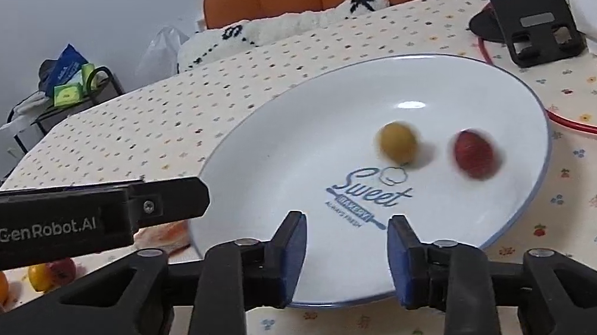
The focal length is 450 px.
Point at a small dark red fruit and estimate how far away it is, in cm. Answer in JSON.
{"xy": [472, 149], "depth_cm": 22.9}
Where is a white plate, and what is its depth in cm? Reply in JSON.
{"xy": [303, 149], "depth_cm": 31.2}
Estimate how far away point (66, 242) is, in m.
0.112
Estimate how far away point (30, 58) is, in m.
1.827
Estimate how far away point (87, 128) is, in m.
0.538
